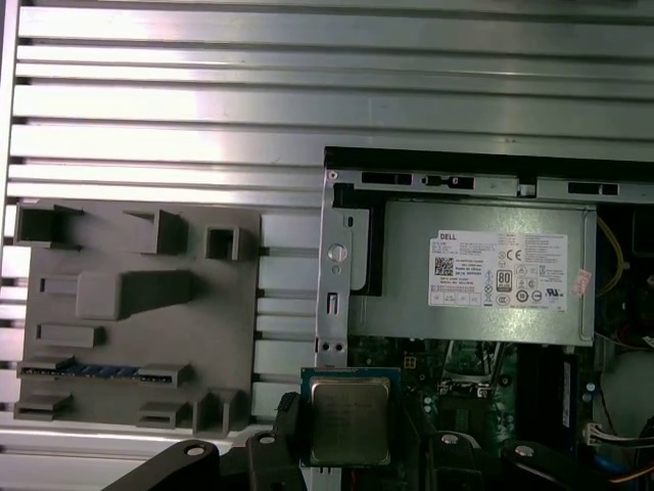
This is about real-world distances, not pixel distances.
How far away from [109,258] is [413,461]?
357 millimetres

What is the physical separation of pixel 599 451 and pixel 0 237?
0.583m

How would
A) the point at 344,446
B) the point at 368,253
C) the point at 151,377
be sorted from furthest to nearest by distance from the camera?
the point at 151,377
the point at 368,253
the point at 344,446

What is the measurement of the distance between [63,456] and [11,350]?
114 millimetres

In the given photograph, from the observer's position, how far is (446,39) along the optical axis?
392 mm

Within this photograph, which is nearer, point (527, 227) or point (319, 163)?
point (527, 227)

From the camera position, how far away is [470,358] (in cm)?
36.1

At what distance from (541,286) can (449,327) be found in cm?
5.6

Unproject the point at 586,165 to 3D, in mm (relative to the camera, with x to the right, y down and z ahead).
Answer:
(138, -45, 213)

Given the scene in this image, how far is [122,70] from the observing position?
397 millimetres

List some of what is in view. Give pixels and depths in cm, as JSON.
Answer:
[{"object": "cpu", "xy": [351, 418], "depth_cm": 14.7}]

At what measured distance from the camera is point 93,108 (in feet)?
1.299

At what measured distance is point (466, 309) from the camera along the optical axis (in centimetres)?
22.5

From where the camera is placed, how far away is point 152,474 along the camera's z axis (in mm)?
90

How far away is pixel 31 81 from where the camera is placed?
0.400 metres

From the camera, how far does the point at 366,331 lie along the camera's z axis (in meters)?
0.225

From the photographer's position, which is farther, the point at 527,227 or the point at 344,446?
the point at 527,227

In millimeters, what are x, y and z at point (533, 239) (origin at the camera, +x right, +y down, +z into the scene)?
(116, -6, 225)
